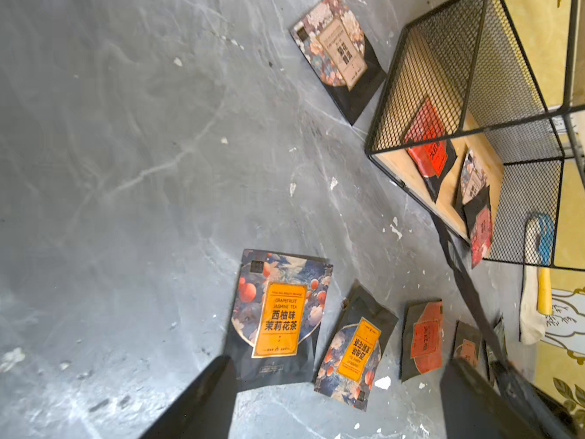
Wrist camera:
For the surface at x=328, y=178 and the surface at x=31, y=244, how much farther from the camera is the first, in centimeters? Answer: ~9.5 cm
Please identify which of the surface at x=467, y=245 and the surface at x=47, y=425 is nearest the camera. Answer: the surface at x=47, y=425
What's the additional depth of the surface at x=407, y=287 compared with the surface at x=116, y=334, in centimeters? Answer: ~14.4 cm
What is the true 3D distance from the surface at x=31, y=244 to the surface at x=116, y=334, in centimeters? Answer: ~5.8 cm
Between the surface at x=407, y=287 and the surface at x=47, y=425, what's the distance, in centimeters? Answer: ~29.3 cm
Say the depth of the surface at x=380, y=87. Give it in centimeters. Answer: ~28.9 cm
